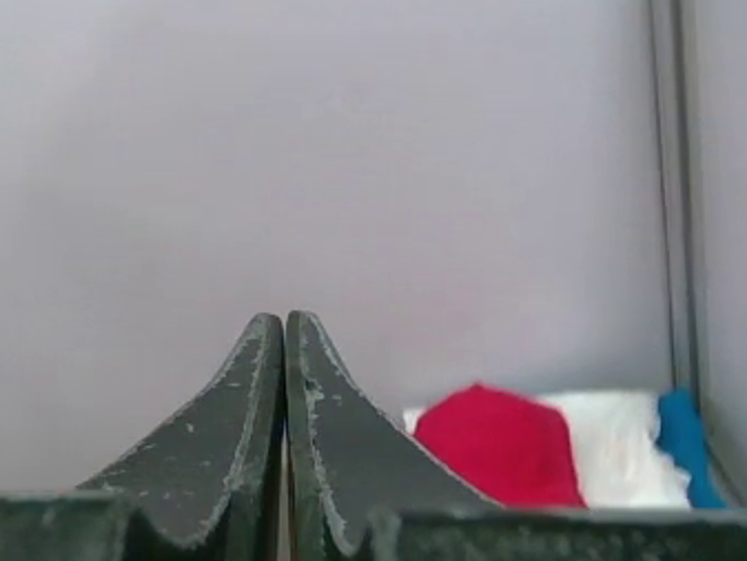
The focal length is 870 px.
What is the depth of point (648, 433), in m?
0.76
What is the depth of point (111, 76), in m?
0.73
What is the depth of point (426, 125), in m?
0.76
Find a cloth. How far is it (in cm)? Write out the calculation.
Location: (506, 444)
Edge pixels: (423, 413), (575, 476)
Apparent size = √((575 - 423)² + (476 - 413)²) = 165 px
Physical size ≈ 14.1 cm
Distance from the camera = focal length · physical size / apparent size = 870 · 14.1 / 165 = 74.3 cm
